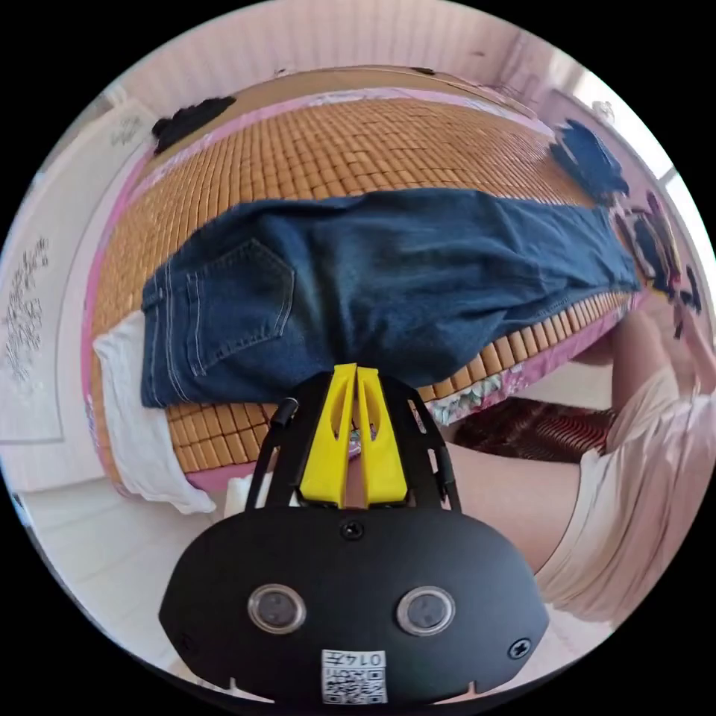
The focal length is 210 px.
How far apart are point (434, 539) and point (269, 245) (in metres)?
0.29

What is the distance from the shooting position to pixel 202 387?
0.699 feet

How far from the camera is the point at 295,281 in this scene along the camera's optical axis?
0.689ft

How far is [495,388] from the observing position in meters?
0.25

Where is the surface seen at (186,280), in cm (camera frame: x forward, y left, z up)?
(22.4, 24.8, 12.2)

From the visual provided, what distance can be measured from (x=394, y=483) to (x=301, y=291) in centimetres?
20.1

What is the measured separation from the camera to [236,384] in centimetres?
21.4

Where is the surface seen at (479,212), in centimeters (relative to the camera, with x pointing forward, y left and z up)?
(23.4, -17.6, 22.8)

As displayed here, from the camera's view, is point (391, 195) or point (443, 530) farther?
point (391, 195)

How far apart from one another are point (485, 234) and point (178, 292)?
1.448ft

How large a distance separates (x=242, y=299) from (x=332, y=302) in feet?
0.36

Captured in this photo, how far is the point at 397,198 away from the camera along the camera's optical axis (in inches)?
9.01

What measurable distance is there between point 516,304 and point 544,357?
11.2 cm

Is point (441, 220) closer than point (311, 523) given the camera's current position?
No

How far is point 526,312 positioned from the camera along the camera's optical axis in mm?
230

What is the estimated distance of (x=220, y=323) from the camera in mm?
212

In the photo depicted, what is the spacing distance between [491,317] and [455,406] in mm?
120

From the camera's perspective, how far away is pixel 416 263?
0.22 metres

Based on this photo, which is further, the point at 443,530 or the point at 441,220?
the point at 441,220

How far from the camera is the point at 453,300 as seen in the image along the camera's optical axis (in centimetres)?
21.6

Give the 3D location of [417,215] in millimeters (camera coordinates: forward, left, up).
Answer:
(230, -75, 198)
